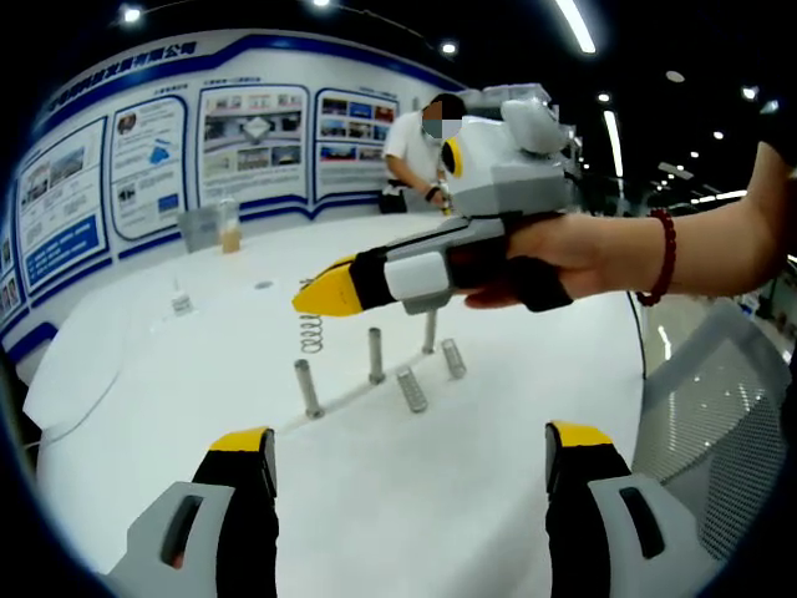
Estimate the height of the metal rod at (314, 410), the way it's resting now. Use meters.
0.057

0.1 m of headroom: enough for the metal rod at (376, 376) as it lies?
Yes.

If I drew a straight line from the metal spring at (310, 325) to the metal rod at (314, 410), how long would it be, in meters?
0.148

